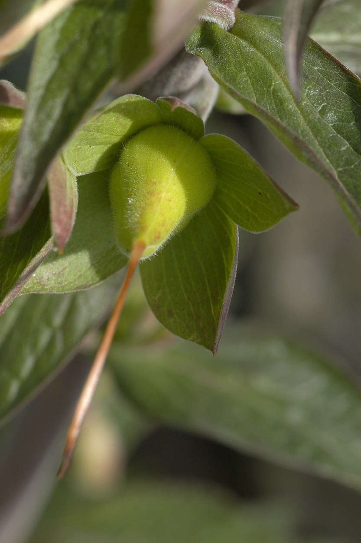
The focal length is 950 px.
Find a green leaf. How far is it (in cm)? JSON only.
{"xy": [195, 277], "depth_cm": 8.9}
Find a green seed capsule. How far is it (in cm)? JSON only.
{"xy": [158, 186], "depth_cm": 8.2}
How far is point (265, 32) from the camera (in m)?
0.086
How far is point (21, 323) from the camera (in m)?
0.116
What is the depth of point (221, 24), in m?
0.086
